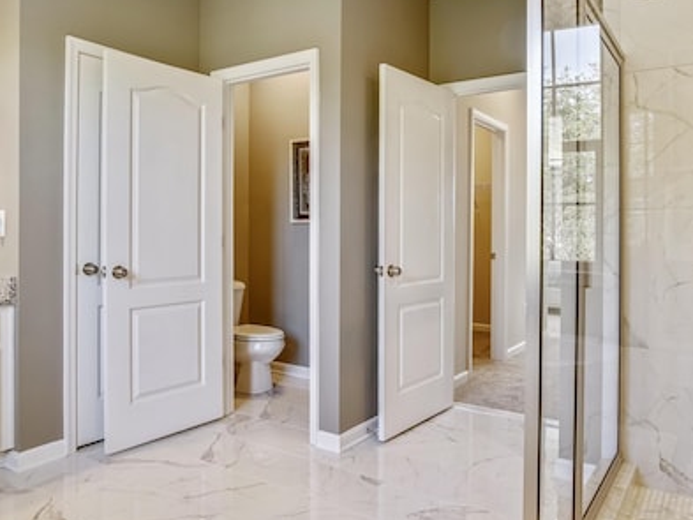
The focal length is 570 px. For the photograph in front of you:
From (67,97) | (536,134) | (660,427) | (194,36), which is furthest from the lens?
(194,36)

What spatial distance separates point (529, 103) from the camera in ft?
4.49

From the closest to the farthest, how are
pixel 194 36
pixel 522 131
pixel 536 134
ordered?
pixel 536 134
pixel 194 36
pixel 522 131

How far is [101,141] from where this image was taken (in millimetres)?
2926

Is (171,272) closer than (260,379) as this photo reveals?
Yes

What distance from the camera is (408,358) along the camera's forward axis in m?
3.19

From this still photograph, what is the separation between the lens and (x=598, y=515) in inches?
77.8

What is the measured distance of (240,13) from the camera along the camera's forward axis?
336 centimetres

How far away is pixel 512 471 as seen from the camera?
2.64 metres

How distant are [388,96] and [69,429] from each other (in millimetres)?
2322

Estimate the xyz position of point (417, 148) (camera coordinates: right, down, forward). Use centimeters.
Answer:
(41, -63, 322)

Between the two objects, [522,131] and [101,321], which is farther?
[522,131]

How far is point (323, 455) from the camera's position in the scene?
2.87 meters

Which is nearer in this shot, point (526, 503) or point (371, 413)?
point (526, 503)

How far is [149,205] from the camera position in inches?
120

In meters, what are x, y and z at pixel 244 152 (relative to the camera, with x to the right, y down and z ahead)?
(-0.83, -0.89, 4.82)

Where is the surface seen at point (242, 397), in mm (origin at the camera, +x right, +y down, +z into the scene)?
(-699, 941, 3942)

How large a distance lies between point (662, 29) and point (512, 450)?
2.10m

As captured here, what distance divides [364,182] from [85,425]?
1.90 m

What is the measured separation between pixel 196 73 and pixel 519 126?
290cm

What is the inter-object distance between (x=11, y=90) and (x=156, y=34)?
874 millimetres

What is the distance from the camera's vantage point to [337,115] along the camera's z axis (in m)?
2.95

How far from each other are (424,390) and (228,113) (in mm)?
2015
